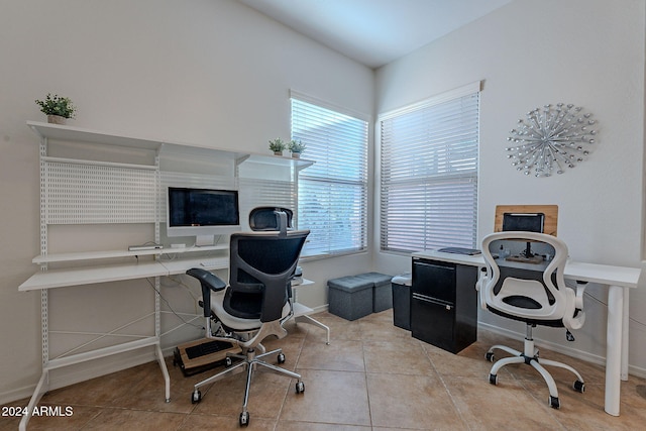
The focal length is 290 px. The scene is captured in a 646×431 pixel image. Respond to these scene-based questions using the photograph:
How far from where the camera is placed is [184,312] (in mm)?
2482

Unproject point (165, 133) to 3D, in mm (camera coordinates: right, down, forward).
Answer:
(-1308, -677, 2363)

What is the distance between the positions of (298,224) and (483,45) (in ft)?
8.77

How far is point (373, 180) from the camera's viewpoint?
406cm

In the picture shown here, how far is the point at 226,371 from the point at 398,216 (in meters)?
2.70

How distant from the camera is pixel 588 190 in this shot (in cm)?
231

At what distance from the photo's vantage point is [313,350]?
249 cm

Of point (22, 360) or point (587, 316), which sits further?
point (587, 316)

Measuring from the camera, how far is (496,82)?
2.83 m

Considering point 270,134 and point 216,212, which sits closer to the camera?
point 216,212

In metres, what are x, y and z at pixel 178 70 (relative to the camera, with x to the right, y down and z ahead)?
(-1.23, -1.23, 2.42)

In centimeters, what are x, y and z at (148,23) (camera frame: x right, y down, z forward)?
(-138, -153, 227)

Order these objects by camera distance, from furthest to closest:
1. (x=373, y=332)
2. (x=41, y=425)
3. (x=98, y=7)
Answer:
(x=373, y=332)
(x=98, y=7)
(x=41, y=425)

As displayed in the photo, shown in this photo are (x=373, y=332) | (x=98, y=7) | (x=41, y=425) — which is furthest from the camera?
(x=373, y=332)

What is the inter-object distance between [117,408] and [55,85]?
2.16 meters

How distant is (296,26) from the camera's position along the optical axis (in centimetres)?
310

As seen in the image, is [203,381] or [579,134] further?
[579,134]

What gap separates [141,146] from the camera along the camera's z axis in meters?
2.23

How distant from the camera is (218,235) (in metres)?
2.61

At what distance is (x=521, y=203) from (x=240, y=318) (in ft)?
8.66

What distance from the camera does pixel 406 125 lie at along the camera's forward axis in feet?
12.0

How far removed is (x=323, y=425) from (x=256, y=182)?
2089 mm

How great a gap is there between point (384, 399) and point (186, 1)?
3.45 metres
